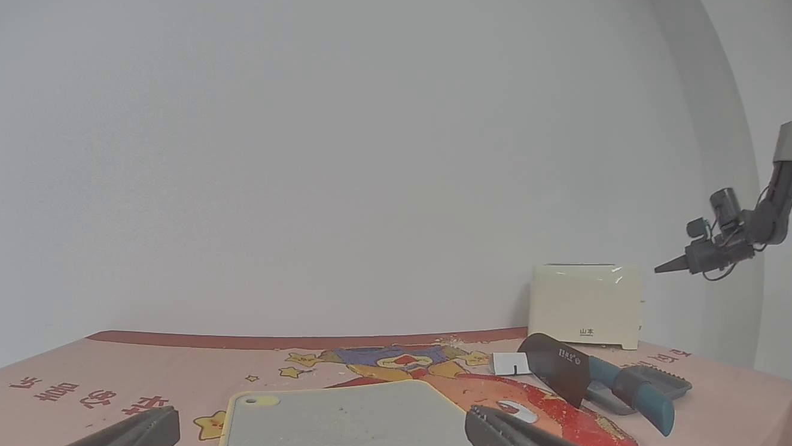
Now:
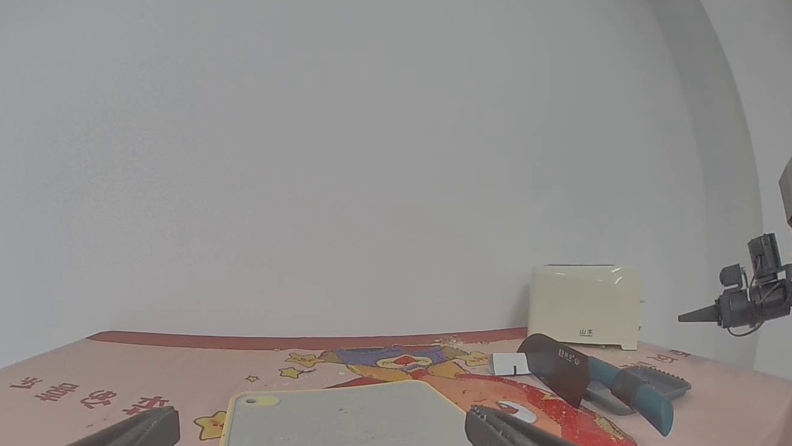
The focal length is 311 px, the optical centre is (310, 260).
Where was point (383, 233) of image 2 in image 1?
[383, 233]
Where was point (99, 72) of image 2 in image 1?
[99, 71]
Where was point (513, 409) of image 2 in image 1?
[514, 409]
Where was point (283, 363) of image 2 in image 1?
[283, 362]
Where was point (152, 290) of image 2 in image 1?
[152, 289]
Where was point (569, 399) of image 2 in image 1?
[570, 398]
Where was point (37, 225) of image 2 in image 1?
[37, 225]
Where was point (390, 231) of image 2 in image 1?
[390, 231]
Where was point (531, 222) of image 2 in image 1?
[531, 221]
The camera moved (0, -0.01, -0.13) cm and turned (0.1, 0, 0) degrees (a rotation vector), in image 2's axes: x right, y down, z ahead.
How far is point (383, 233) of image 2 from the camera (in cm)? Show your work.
In image 1: (383, 233)
Lens distortion: small
Without the rotation = (383, 233) rotated by (-0.1, 0, 0) degrees = (383, 234)
Shift in y = 234 - 233 = 1 px, too small to triangulate
Depth by eye ~ 67.4 cm
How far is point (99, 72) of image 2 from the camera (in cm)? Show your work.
In image 1: (99, 71)
Lens distortion: too large to triangulate
Depth by eye ~ 66.2 cm
